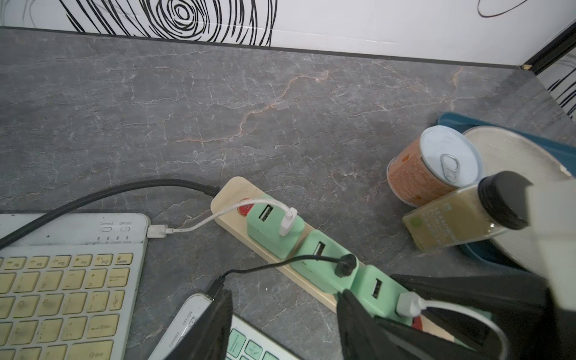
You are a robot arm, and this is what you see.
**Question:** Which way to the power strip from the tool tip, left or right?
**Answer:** Left

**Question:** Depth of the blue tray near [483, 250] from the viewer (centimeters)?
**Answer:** 24cm

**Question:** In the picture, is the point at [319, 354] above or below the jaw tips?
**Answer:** Below

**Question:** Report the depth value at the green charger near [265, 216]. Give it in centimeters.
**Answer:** 15cm

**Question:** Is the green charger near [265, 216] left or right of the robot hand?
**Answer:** Left

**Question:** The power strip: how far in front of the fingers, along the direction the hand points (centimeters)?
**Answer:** 12cm

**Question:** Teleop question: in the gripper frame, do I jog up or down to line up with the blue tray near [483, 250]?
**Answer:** Down

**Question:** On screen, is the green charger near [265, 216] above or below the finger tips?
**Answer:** Above

